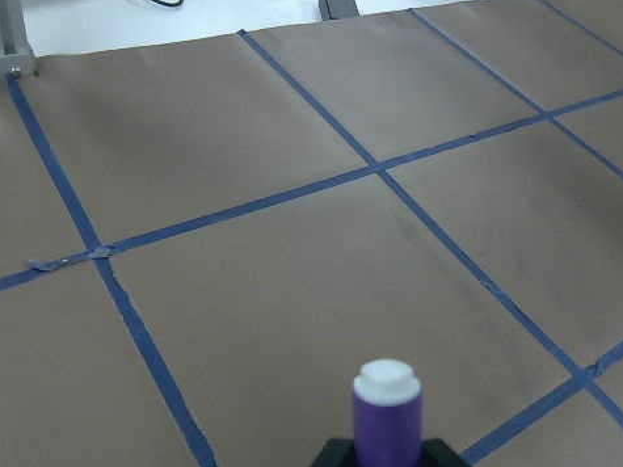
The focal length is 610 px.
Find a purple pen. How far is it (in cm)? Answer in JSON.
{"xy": [387, 386], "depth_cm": 13.4}
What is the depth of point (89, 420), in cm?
33.1
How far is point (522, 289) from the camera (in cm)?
46.6
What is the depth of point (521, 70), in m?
0.711
